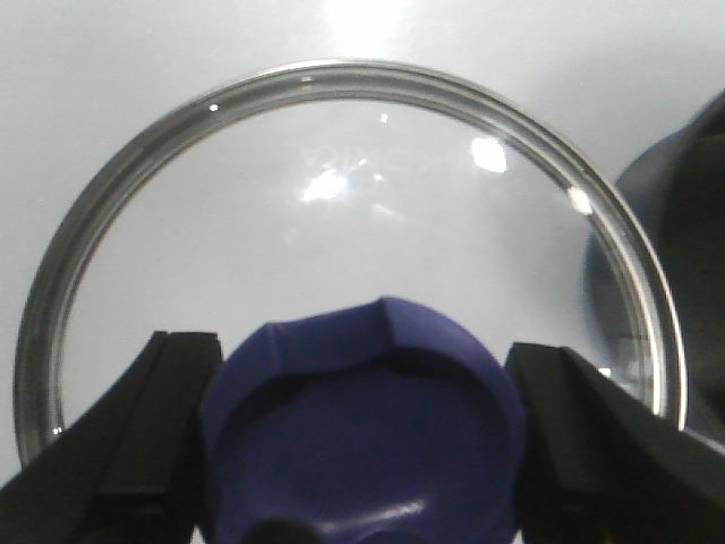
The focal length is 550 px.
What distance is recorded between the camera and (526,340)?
284 mm

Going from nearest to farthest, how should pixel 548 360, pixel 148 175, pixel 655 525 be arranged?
1. pixel 655 525
2. pixel 548 360
3. pixel 148 175

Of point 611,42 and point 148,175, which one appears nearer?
point 148,175

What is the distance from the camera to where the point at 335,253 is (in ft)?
0.97

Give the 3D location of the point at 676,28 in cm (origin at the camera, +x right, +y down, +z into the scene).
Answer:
(16.2, -11.3, 29.0)

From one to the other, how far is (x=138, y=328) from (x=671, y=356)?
0.817 feet

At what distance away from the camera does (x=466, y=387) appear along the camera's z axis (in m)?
0.09

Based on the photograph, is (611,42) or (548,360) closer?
(548,360)

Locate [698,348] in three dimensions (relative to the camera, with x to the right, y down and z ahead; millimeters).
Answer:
(166, 50, 278)

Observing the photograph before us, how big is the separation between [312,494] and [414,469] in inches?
0.63

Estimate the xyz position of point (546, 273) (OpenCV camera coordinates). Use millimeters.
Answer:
(94, 14, 287)

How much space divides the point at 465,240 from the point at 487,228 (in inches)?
0.53

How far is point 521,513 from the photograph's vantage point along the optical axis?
88mm

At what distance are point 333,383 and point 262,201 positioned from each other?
0.732 feet

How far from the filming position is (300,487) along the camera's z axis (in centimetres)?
8.4

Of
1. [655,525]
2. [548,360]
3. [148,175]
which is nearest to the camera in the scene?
[655,525]

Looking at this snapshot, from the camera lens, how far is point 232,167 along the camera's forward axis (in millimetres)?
300

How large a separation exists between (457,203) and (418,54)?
8.3cm

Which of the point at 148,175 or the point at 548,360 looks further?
the point at 148,175

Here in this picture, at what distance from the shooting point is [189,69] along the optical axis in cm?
30.7

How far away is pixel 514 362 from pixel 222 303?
21.9cm

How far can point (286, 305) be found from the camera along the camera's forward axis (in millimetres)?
294

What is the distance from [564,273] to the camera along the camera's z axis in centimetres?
28.6
